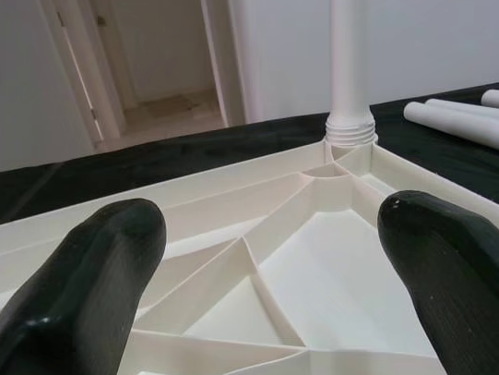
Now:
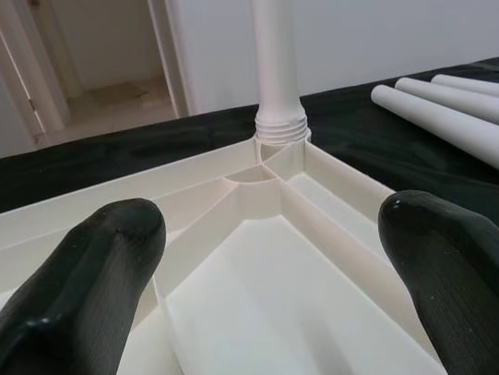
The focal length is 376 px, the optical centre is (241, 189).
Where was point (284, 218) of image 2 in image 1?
[354, 212]
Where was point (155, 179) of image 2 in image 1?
[236, 172]
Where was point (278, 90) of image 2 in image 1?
[349, 95]
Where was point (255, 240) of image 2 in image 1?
[328, 230]
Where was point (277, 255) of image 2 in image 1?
[350, 243]
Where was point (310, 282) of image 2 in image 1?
[384, 266]
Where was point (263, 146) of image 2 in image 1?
[333, 147]
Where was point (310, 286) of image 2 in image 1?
[385, 270]
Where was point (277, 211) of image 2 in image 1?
[347, 206]
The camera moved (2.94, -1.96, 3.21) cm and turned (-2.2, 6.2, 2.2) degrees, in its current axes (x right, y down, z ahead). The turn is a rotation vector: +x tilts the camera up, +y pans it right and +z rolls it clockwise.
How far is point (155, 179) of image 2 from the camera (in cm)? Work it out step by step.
Same point in image 1: (236, 172)
Lens distortion: small
Without the rotation = (236, 172) rotated by (2.2, -6.2, -2.2) degrees = (194, 158)
Shift in x = 194 − 155 = 39 px
Pixels from centre = 194 − 241 = -47 px
Depth = (focal length × move right − pixels from centre × move ahead) / shift = (376 × 2.94 − (-47) × 3.21) / 39 = (1105.44 − (-150.87)) / 39 = 1256.31 / 39 = 32.2 cm
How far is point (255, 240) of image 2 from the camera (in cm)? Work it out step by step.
Same point in image 1: (328, 230)
Lens distortion: small
Without the rotation = (328, 230) rotated by (2.2, -6.2, -2.2) degrees = (287, 212)
Shift in x = 287 − 255 = 32 px
Pixels from centre = 287 − 241 = 46 px
Depth = (focal length × move right − pixels from centre × move ahead) / shift = (376 × 2.94 − 46 × 3.21) / 32 = (1105.44 − 147.66) / 32 = 957.78 / 32 = 29.9 cm
